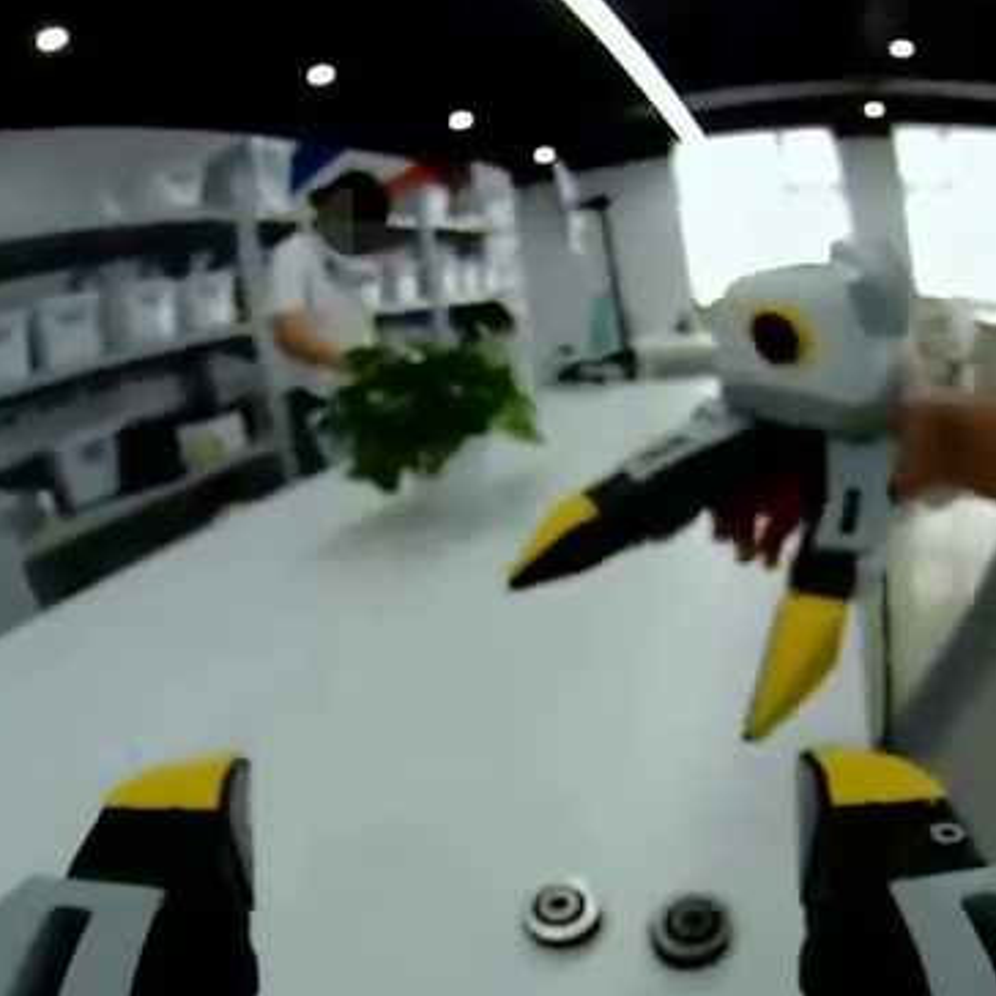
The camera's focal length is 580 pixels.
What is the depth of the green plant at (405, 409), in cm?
91.3
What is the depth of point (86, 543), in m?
2.117
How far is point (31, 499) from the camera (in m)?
1.585
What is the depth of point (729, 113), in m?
4.130
